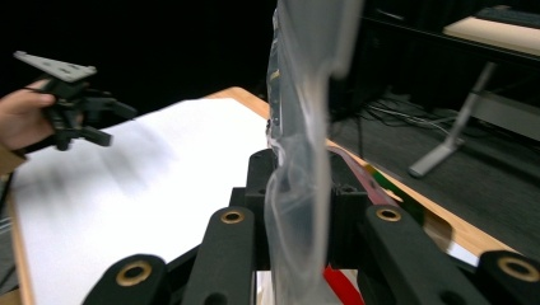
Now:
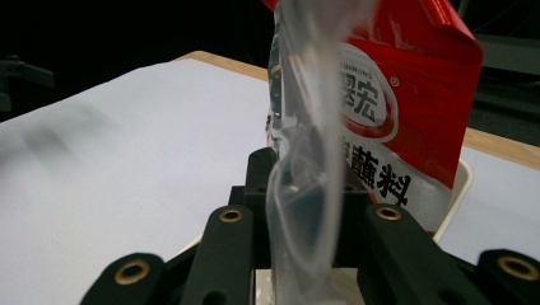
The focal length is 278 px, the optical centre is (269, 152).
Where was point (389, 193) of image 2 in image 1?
out of view
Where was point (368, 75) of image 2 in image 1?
hidden
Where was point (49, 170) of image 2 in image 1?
[122, 195]
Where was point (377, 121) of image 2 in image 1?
hidden
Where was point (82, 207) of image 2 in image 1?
[150, 237]
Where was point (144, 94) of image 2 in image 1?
[199, 129]
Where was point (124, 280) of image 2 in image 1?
on the gripper
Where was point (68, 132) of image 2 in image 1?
[136, 158]
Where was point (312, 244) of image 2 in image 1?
moved
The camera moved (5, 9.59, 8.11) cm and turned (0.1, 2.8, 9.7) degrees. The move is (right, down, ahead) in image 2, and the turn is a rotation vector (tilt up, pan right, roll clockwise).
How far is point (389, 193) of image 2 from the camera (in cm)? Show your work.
Same point in image 1: out of view, so can't triangulate
Depth ≈ 18.3 cm
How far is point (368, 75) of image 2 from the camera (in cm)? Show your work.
Same point in image 1: hidden, so can't triangulate
Depth ≈ 15.7 cm
